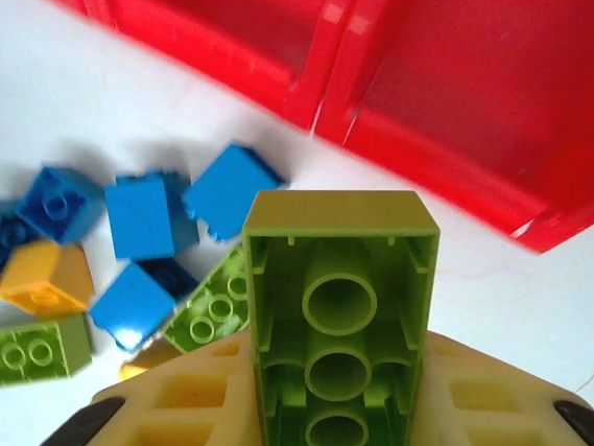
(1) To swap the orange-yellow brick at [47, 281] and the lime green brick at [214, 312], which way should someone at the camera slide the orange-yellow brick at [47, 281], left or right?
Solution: Right.
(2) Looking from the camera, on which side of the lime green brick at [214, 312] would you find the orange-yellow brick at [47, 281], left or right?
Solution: Left.
